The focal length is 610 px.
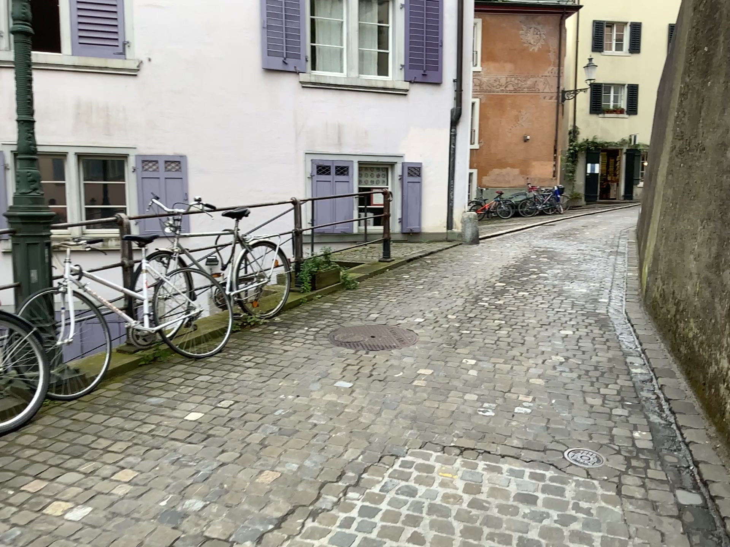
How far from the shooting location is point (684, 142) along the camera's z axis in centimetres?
409

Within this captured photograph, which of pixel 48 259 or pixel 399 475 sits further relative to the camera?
pixel 48 259

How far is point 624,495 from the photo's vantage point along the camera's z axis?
8.30ft

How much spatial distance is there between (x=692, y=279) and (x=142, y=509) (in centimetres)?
328

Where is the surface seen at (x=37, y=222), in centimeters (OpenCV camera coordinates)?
(-184, -30, 347)

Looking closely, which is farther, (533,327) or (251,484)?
(533,327)

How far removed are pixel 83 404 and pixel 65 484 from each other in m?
0.88

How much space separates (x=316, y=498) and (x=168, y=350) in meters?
2.21

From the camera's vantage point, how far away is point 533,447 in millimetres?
2945

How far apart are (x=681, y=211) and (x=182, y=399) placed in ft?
11.3

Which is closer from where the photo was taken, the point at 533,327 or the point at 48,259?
the point at 48,259

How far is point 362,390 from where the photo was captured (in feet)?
12.0

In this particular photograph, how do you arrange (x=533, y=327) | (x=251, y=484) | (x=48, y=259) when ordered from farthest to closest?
(x=533, y=327)
(x=48, y=259)
(x=251, y=484)

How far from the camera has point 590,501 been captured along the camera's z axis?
2.49m

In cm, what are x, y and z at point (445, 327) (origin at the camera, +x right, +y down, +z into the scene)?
(70, 44, 497)

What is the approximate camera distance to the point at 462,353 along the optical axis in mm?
4328

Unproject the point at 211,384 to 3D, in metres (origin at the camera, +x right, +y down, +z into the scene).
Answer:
(-0.91, 0.68, 3.72)

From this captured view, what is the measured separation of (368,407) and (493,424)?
0.69m

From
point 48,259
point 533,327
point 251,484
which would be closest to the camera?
point 251,484

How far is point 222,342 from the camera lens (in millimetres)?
4523

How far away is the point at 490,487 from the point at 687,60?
10.4 ft

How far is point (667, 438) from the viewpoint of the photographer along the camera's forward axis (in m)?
3.01

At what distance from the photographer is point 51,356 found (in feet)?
11.3
